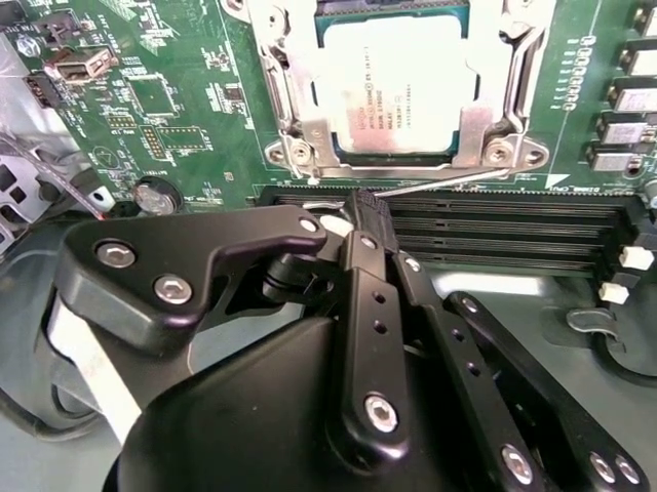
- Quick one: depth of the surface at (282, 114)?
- 5.6 inches or so.
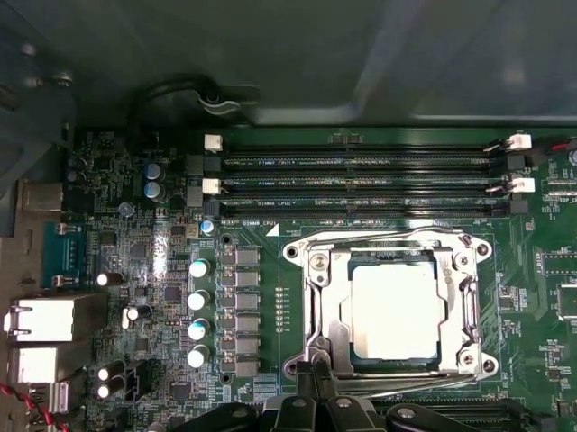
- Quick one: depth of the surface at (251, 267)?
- 6.8 inches or so.
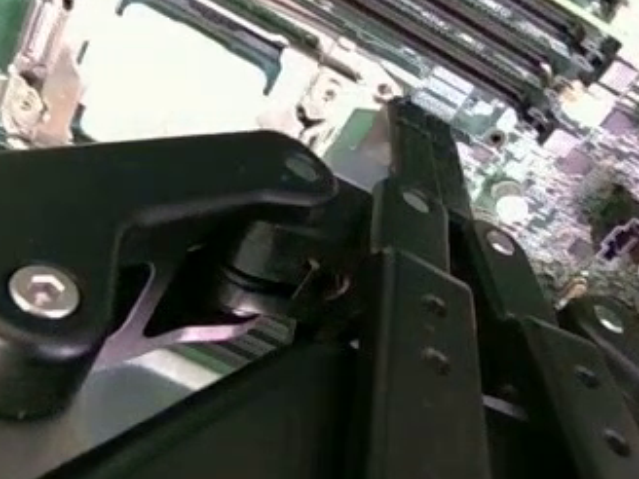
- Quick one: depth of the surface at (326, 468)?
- 2.9 inches or so.
